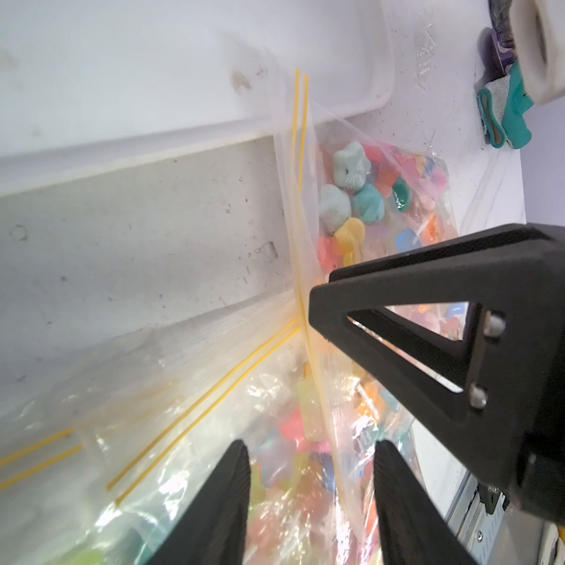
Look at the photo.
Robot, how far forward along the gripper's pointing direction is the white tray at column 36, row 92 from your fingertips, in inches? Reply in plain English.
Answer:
Projected onto the approach axis, the distance from the fingertips to the white tray at column 36, row 92 comes to 1.6 inches.
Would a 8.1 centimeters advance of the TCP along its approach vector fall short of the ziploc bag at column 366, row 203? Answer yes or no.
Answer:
Yes
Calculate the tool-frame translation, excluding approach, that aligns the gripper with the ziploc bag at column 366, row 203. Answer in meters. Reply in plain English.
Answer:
The sideways and vertical offset from the gripper's axis to the ziploc bag at column 366, row 203 is 0.029 meters to the right and 0.042 meters up.
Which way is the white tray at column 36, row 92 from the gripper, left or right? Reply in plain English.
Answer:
To grasp the white tray at column 36, row 92, the jaws have to slide left.
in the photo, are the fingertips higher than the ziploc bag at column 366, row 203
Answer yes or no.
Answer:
No.
